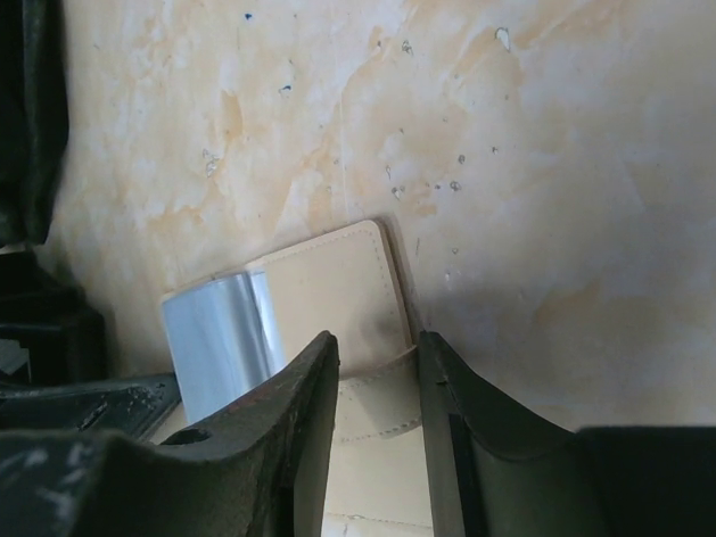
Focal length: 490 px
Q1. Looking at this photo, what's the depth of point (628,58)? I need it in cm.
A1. 10.3 cm

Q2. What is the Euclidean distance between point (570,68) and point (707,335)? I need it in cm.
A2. 6.7 cm

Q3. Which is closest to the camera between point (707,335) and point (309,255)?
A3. Point (707,335)

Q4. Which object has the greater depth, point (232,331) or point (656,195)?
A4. Point (232,331)

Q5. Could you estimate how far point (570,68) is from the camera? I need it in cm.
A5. 11.2 cm

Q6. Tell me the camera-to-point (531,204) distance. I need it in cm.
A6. 12.3 cm

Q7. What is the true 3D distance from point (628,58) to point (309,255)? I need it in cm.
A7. 11.3 cm

